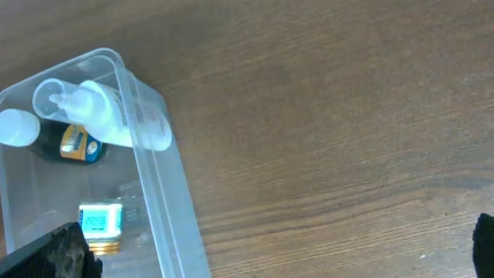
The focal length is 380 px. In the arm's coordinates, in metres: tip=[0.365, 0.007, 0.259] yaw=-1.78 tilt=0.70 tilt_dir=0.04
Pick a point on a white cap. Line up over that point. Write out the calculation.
White cap: at (15, 124)
Spot straight below the gripper: (324, 212)
Gap right in the picture ≈ -0.245 m
Gap up in the picture ≈ 0.071 m
Picture right, in the arm's axes = (cos(yaw), sin(yaw)) = (cos(-1.78), sin(-1.78)) = (-0.208, -0.978)
Picture up, in the arm's axes = (-sin(yaw), cos(yaw)) = (0.978, -0.208)
Move = gap right × picture right + gap up × picture up = -0.245 × (-0.208, -0.978) + 0.071 × (0.978, -0.208) = (0.120, 0.225) m
Goal = tip + move = (0.365, 0.007) + (0.120, 0.225) = (0.485, 0.232) m
Distance to move = √(0.120² + 0.225²) = 0.255 m
Lined up before moving (within 0.02 m)? 0.255 ≥ 0.02, so no
